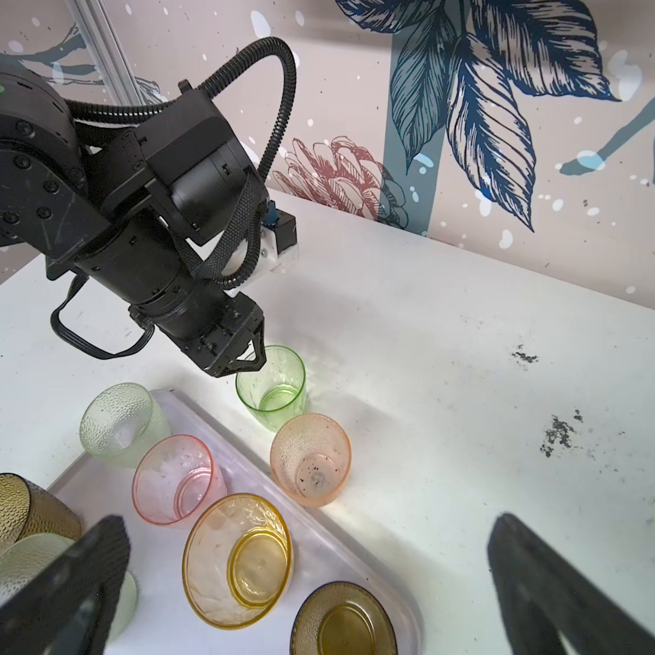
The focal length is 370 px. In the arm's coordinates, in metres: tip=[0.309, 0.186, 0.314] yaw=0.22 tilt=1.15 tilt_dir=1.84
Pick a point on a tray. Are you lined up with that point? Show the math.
Tray: at (94, 485)
Going straight down, the gripper lands at: (340, 604)
Error right in the image ~ -0.270 m
Error up in the image ~ 0.105 m
Image right, in the arm's axes = (cos(yaw), sin(yaw)) = (cos(0.22), sin(0.22)) = (0.976, 0.218)
Image up, in the arm's axes = (-sin(yaw), cos(yaw)) = (-0.218, 0.976)
Move = error right * image right + error up * image up = -0.270 * (0.976, 0.218) + 0.105 * (-0.218, 0.976) = (-0.286, 0.044) m
New position = tip + move = (0.309, 0.186) + (-0.286, 0.044) = (0.023, 0.230) m
Length of the move = sqrt((-0.286)**2 + 0.044**2) = 0.289 m
Lined up (within 0.02 m)? 0.289 >= 0.02, so no
